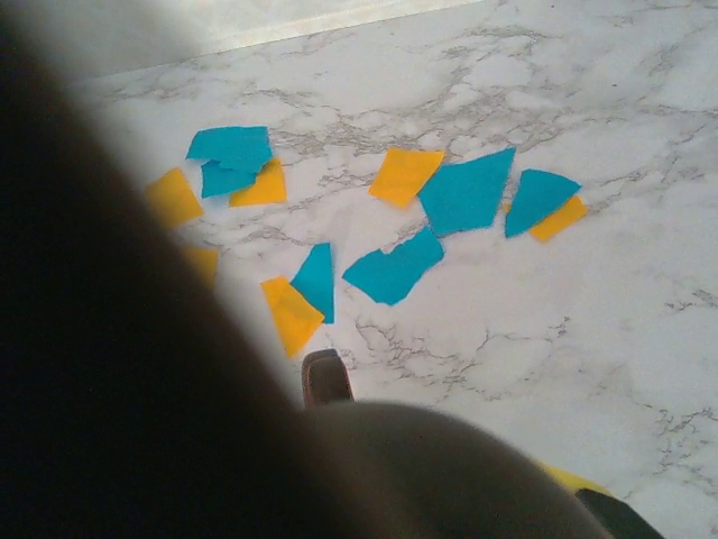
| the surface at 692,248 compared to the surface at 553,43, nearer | surface at 692,248 |
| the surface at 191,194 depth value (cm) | 41 |
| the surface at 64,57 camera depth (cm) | 49 |
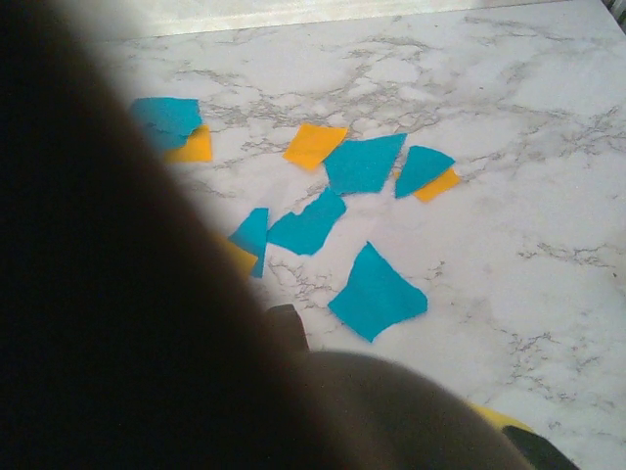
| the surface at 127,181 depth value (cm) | 38 |
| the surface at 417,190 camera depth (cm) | 36 |
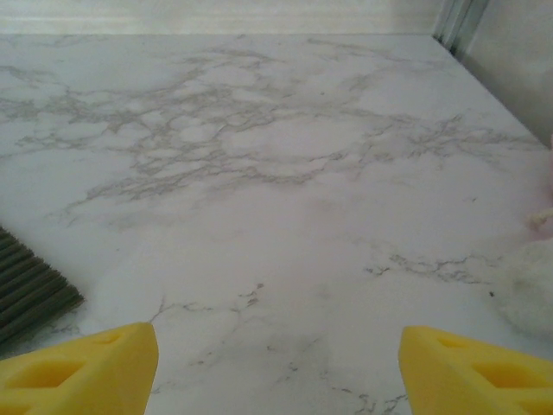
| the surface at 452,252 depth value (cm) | 22 |
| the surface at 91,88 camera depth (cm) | 32 |
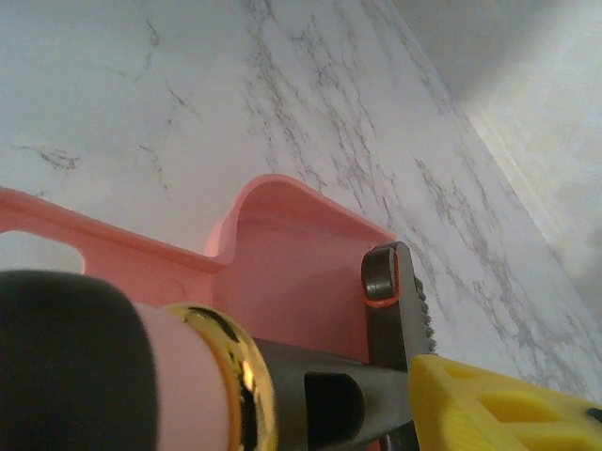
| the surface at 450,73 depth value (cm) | 44 |
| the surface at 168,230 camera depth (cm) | 17 |
